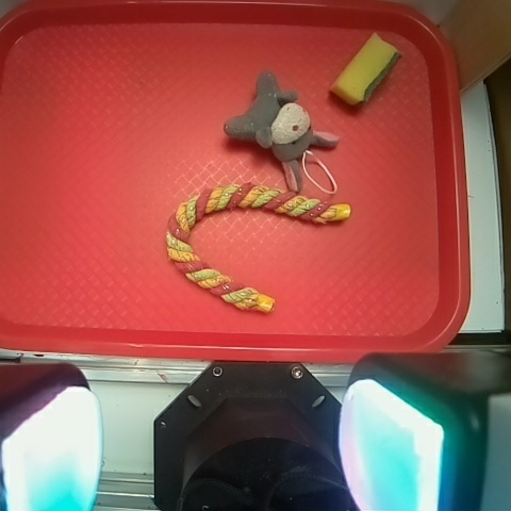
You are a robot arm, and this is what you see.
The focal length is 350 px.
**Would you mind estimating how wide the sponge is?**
approx. 1.3 in

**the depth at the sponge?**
approx. 11.5 in

